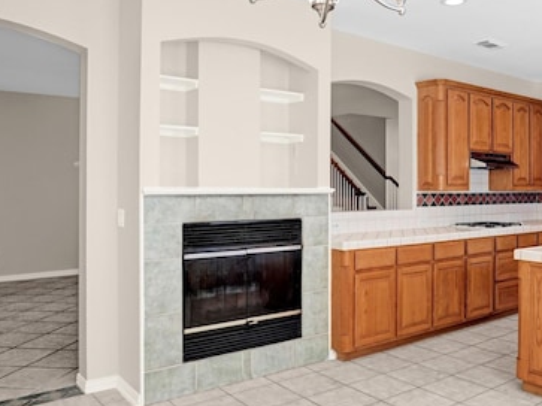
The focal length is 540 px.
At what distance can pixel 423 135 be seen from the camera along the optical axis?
5352mm

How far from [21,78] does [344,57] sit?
4383 millimetres

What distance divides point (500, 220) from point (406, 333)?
2715 mm

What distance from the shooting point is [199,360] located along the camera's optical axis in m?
3.66

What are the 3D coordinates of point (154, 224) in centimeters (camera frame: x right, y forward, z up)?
(-69, 347, -13)

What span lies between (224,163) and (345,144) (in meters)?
4.46

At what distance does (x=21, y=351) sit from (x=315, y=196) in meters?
2.71

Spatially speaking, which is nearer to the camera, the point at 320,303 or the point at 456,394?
the point at 456,394

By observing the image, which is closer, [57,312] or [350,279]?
[350,279]

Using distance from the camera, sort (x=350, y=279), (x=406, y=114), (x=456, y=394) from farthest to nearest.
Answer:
(x=406, y=114), (x=350, y=279), (x=456, y=394)

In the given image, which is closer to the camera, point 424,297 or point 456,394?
point 456,394

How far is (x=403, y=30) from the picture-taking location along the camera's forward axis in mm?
4765

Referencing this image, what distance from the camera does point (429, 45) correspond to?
5222 mm

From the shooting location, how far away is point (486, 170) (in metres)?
6.21

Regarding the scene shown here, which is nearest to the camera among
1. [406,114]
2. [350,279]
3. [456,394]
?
[456,394]

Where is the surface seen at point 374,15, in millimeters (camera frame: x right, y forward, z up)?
(858, 4380, 1555)

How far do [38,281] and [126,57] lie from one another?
5.36m

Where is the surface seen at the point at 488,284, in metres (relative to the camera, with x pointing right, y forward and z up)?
(2.12, 5.05, -0.79)

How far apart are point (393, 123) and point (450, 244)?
1951mm

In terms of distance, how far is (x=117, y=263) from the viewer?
12.5 feet

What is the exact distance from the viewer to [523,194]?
21.7 ft

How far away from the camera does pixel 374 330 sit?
4.23 m

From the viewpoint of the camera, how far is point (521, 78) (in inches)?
259
